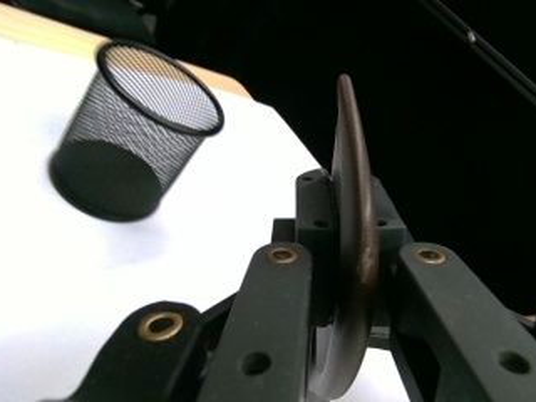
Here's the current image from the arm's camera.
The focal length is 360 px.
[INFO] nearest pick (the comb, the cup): comb
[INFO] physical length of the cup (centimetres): 13
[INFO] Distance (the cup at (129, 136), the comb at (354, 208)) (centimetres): 19
